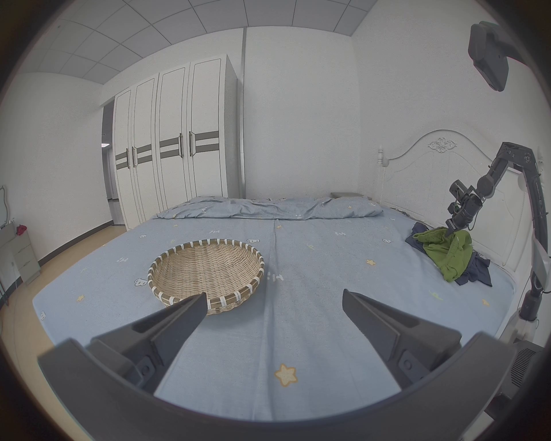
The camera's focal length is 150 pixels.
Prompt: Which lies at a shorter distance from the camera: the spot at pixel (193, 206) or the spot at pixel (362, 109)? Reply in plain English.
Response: The spot at pixel (193, 206) sits closer.

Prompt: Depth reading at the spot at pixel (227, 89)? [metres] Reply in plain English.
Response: I'd estimate 1.13 metres.

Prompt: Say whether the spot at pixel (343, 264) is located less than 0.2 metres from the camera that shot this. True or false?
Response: False

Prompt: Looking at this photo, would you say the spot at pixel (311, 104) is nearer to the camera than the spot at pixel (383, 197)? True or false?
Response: False

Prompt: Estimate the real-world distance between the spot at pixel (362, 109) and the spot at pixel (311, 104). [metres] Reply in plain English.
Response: Around 0.68 metres.

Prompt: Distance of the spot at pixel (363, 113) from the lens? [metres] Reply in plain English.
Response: That's 1.47 metres.

